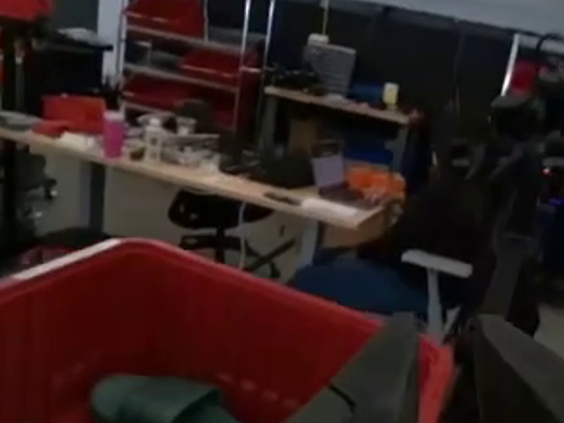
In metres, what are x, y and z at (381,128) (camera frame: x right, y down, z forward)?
(0.824, -0.679, 4.616)

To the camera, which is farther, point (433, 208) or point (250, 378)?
point (433, 208)

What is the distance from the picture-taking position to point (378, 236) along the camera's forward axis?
2.238 metres

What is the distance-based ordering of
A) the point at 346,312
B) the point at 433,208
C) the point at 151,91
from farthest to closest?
the point at 151,91 > the point at 433,208 > the point at 346,312

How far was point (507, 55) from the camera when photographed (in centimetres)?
433.0

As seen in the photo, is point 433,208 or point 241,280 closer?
point 241,280

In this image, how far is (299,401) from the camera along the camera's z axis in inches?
27.92

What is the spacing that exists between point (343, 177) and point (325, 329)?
180.3 centimetres

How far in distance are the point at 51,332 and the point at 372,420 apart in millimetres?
658

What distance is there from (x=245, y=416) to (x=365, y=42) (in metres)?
4.387

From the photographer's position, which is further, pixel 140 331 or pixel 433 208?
pixel 433 208

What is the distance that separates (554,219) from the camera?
3785 millimetres

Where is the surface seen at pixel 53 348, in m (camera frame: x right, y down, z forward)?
(-0.245, 0.152, 0.672)

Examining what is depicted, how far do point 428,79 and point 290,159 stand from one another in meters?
2.536

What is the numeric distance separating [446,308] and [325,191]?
723mm

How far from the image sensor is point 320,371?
689 mm

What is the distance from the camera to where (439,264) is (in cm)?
194.8

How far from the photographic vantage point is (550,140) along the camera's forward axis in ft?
2.198

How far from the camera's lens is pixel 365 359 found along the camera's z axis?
8.2 centimetres

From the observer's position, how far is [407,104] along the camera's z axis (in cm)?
461.1

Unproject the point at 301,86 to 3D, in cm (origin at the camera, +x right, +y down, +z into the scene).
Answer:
(18.1, -102.3, 478.6)

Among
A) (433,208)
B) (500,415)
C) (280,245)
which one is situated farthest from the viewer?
(280,245)

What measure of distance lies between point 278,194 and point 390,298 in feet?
1.965
